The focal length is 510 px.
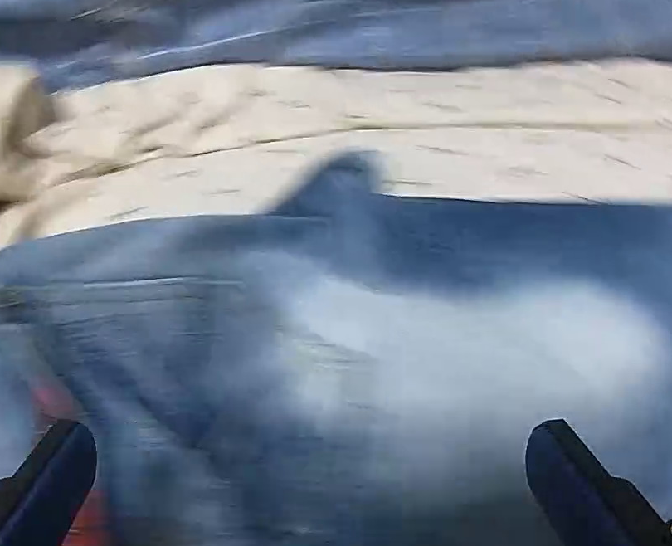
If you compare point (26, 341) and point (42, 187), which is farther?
point (42, 187)

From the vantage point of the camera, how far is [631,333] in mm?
183

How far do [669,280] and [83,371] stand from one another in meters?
0.244

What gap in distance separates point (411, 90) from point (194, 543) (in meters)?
0.348

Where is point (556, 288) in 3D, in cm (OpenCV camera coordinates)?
(9.4, 0.6, 20.3)

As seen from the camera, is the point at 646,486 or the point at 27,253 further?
the point at 27,253

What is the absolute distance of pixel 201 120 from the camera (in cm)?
38.0

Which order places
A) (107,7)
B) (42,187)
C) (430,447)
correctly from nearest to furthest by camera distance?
(430,447) → (42,187) → (107,7)

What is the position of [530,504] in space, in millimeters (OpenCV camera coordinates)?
(62, 72, 141)

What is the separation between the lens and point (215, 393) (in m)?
0.165

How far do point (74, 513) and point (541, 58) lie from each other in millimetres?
457

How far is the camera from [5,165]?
299 millimetres

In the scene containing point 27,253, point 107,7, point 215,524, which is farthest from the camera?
point 107,7

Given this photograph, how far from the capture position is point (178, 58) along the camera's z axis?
1.317 feet

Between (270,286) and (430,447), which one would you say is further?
(270,286)

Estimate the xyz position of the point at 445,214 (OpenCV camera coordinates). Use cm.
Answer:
(5.2, -2.7, 23.5)

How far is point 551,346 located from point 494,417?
4.0 cm

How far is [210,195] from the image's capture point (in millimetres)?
309

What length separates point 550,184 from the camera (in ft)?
0.918

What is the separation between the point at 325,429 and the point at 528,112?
0.952ft

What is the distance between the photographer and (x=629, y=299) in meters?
0.195

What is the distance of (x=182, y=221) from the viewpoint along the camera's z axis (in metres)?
0.208

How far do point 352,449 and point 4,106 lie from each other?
1.088ft
